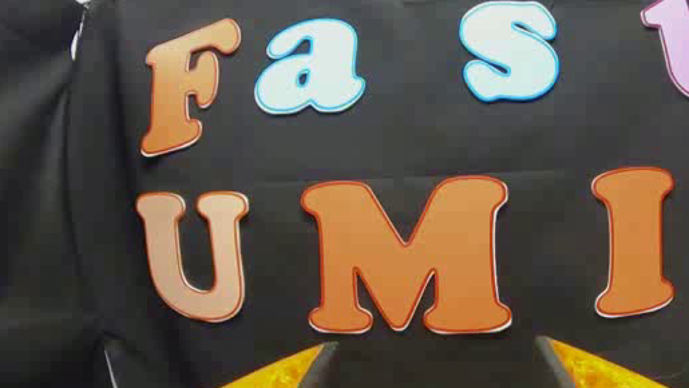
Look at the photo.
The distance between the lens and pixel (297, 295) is 79.1 cm.
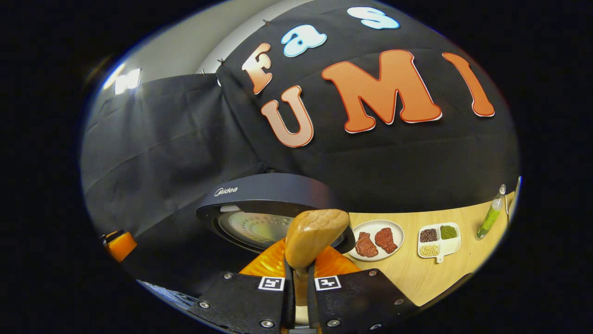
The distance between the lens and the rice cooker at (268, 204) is 11.4 cm.
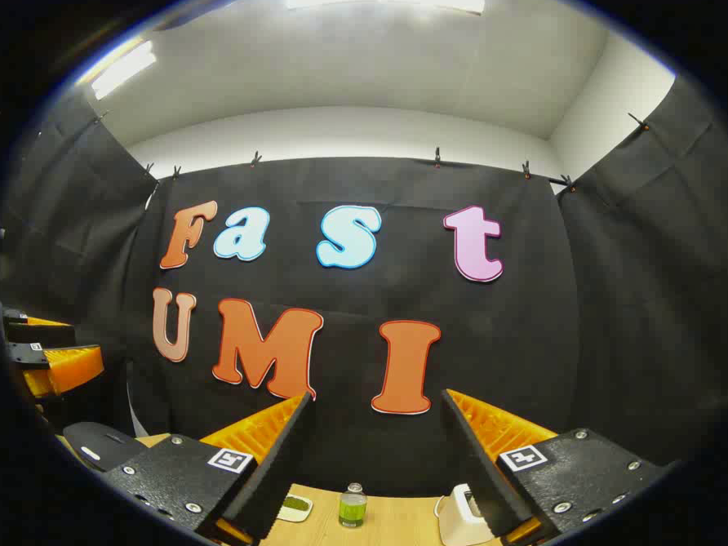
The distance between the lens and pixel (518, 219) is 81.1 cm.
